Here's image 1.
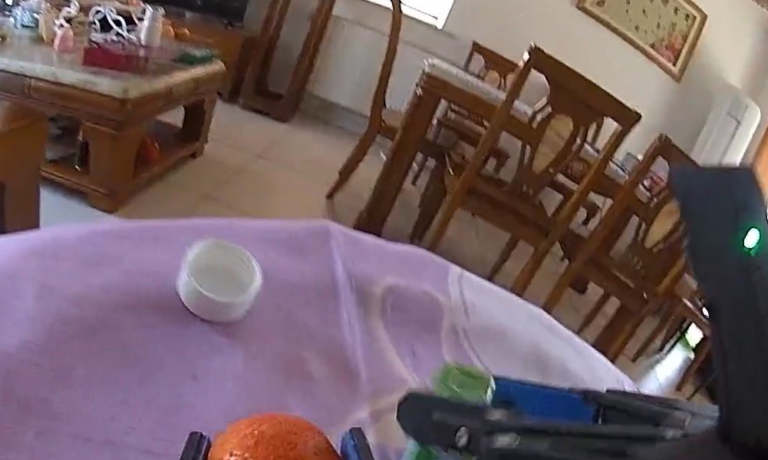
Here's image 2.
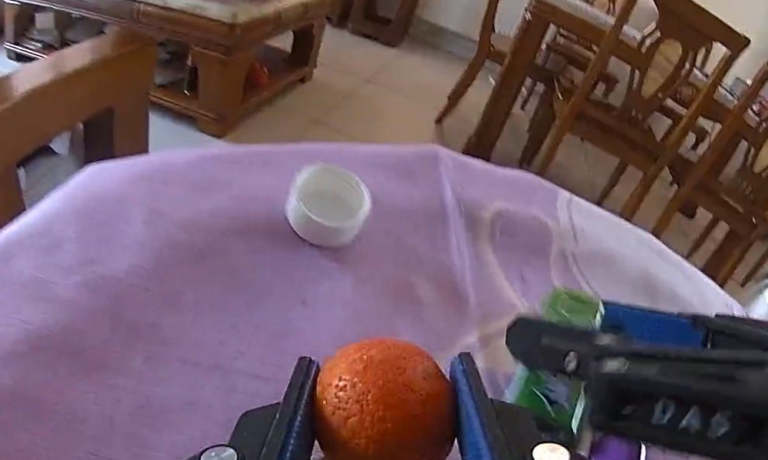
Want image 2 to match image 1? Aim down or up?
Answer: Up
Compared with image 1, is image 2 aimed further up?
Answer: No
